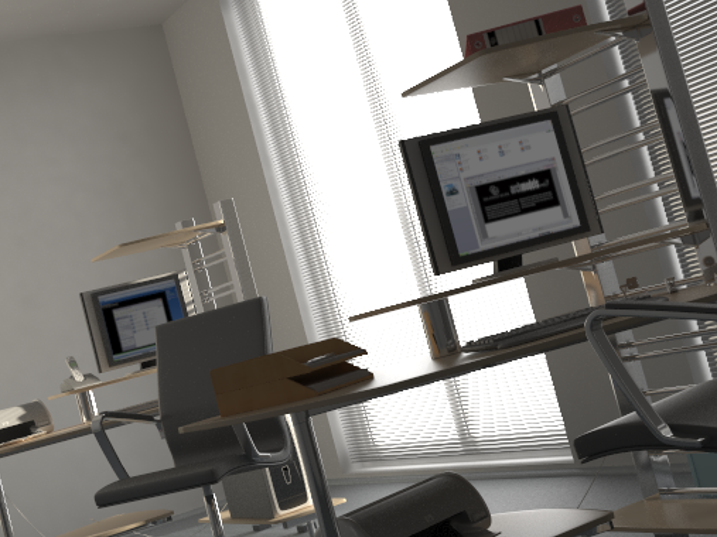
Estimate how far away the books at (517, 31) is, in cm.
352.6
